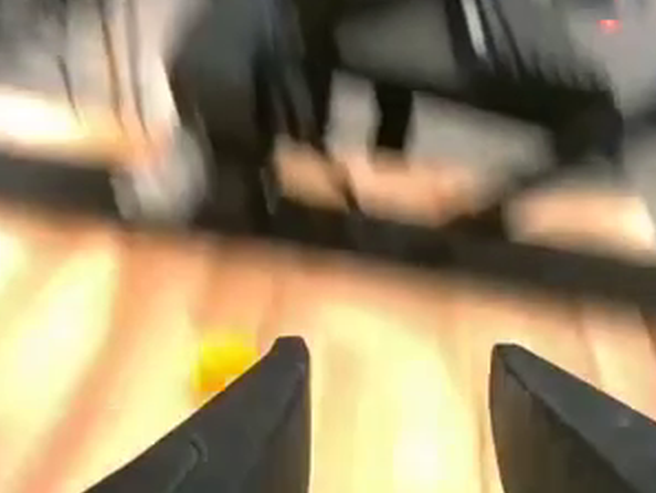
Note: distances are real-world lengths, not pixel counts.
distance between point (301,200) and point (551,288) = 20.2 centimeters
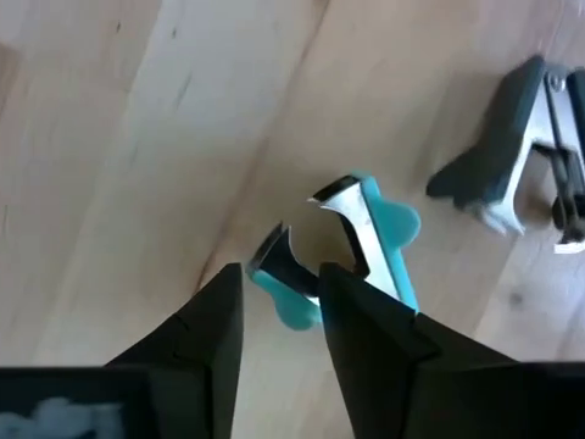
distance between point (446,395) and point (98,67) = 11.2 centimeters
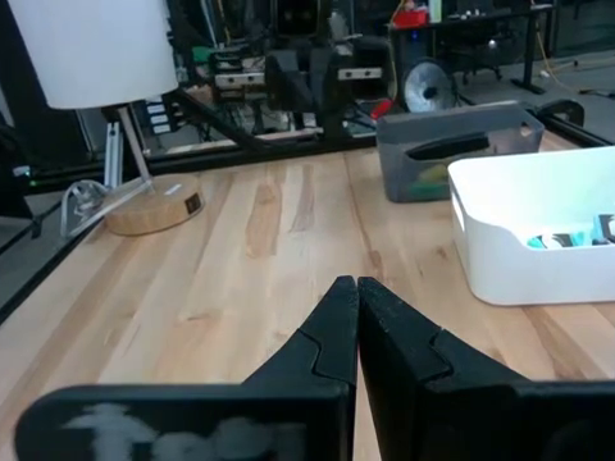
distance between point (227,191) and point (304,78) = 30.3 centimeters
